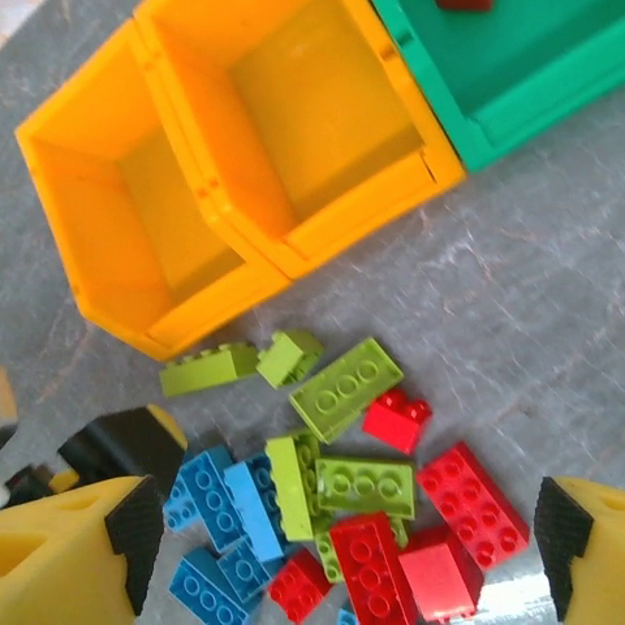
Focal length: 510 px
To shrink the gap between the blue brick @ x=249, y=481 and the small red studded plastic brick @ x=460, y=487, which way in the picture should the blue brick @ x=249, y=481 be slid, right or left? right
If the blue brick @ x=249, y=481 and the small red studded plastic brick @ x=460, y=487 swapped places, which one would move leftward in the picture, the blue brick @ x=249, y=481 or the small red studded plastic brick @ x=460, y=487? the small red studded plastic brick
